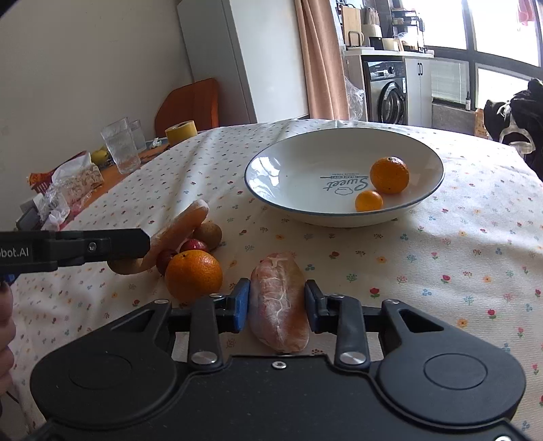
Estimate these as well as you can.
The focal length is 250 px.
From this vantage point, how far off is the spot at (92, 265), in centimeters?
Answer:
24.1 centimeters or so.
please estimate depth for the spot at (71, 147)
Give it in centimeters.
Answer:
92.1 centimeters from the camera.
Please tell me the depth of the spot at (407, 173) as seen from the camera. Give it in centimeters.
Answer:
The camera is 21.8 centimeters from the spot at (407, 173).
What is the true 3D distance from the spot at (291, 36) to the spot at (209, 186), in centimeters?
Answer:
About 105.7 centimeters apart.
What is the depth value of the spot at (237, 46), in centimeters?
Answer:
Its depth is about 85.5 centimeters.
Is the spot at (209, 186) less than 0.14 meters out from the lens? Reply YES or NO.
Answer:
NO
